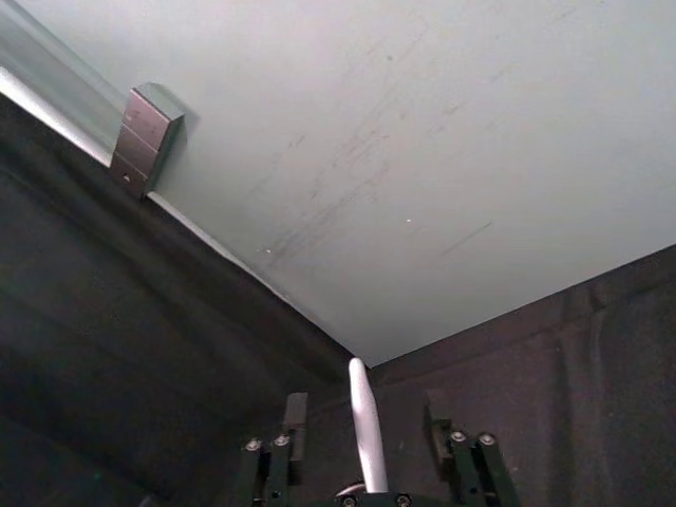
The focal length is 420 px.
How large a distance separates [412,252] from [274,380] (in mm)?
484

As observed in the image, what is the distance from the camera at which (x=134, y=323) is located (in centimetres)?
92.1

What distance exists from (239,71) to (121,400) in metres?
0.712

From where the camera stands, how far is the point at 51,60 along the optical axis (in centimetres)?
82.2

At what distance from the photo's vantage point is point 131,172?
896 millimetres

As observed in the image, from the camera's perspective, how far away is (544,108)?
55.5 centimetres

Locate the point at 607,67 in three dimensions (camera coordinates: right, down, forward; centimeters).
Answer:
(32.9, -22.8, 50.1)

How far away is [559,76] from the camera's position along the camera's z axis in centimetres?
52.6

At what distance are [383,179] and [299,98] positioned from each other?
193mm

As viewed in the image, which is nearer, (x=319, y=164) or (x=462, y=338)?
(x=462, y=338)

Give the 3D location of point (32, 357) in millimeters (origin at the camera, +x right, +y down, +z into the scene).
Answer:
(-610, 207, 823)

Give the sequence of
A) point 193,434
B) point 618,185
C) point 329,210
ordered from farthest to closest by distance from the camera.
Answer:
1. point 193,434
2. point 329,210
3. point 618,185

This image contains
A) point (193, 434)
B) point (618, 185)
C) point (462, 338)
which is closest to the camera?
point (462, 338)

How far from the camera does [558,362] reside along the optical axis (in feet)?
1.030

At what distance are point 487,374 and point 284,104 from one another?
53.6 cm

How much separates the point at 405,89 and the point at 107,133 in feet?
2.178

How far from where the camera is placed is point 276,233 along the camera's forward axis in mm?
903

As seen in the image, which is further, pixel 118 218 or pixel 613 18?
pixel 118 218

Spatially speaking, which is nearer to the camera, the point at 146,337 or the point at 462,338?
the point at 462,338

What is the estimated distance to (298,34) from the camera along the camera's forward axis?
613 millimetres

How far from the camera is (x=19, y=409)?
78.7cm

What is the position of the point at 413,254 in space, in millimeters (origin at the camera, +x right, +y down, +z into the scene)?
(145, 0, 795)

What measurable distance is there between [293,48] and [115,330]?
0.693 metres
